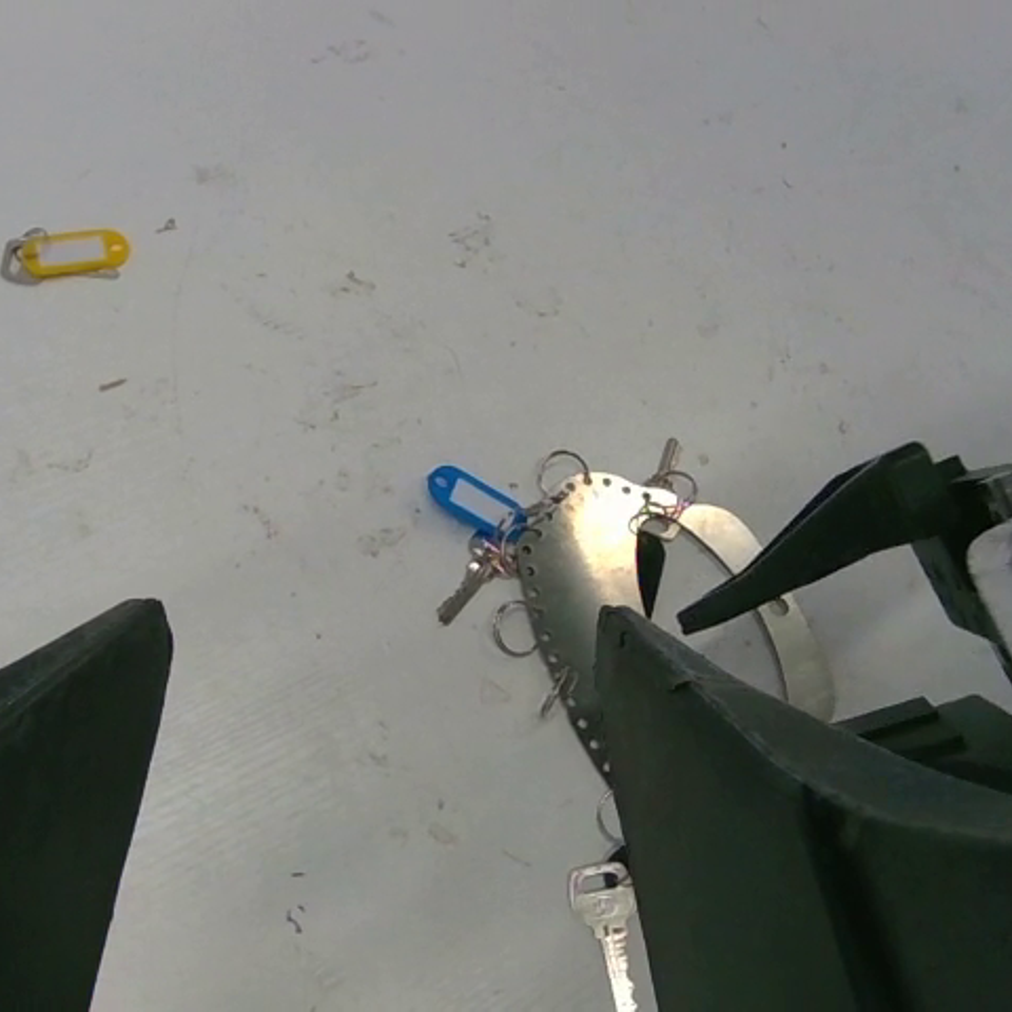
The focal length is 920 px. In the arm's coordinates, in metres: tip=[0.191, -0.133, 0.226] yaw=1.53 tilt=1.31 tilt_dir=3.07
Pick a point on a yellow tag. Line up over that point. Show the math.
Yellow tag: pixel (89, 251)
Where the gripper would land: (324, 794)
Error right in the picture ≈ -0.124 m
Error up in the picture ≈ 0.242 m
Picture right, in the arm's axes = (cos(yaw), sin(yaw)) = (cos(1.53), sin(1.53)) = (0.041, 0.999)
Picture up, in the arm's axes = (-sin(yaw), cos(yaw)) = (-0.999, 0.041)
Move = error right × picture right + error up × picture up = -0.124 × (0.041, 0.999) + 0.242 × (-0.999, 0.041) = (-0.247, -0.114) m
New position = tip + move = (0.191, -0.133) + (-0.247, -0.114) = (-0.056, -0.247) m
Length of the move = √((-0.247)² + (-0.114)²) = 0.272 m
Lined up before the move (within 0.02 m)? 0.272 ≥ 0.02, so no
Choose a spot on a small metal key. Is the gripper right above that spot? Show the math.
Small metal key: pixel (604, 905)
Where the gripper would land: (324, 794)
Error right in the picture ≈ 0.108 m
Error up in the picture ≈ -0.038 m
Picture right, in the arm's axes = (cos(yaw), sin(yaw)) = (cos(1.53), sin(1.53)) = (0.041, 0.999)
Picture up, in the arm's axes = (-sin(yaw), cos(yaw)) = (-0.999, 0.041)
Move = error right × picture right + error up × picture up = 0.108 × (0.041, 0.999) + (-0.038) × (-0.999, 0.041) = (0.042, 0.106) m
New position = tip + move = (0.191, -0.133) + (0.042, 0.106) = (0.233, -0.027) m
Length of the move = √(0.042² + 0.106²) = 0.114 m
Lined up (within 0.02 m)? 0.114 ≥ 0.02, so no
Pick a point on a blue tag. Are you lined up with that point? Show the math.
Blue tag: pixel (462, 490)
Where the gripper would land: (324, 794)
Error right in the picture ≈ 0.055 m
Error up in the picture ≈ 0.130 m
Picture right, in the arm's axes = (cos(yaw), sin(yaw)) = (cos(1.53), sin(1.53)) = (0.041, 0.999)
Picture up, in the arm's axes = (-sin(yaw), cos(yaw)) = (-0.999, 0.041)
Move = error right × picture right + error up × picture up = 0.055 × (0.041, 0.999) + 0.130 × (-0.999, 0.041) = (-0.128, 0.060) m
New position = tip + move = (0.191, -0.133) + (-0.128, 0.060) = (0.063, -0.073) m
Length of the move = √((-0.128)² + 0.060²) = 0.141 m
Lined up (within 0.02 m)? 0.141 ≥ 0.02, so no
